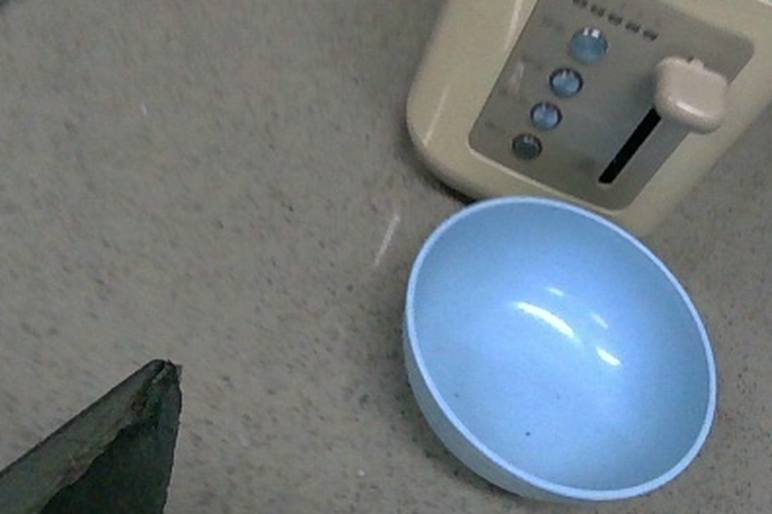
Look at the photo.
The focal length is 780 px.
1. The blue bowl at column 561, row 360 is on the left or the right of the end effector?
right
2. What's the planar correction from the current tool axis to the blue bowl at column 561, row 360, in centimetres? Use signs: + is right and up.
[5.5, -16.2]
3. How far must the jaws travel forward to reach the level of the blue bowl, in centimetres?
21.3
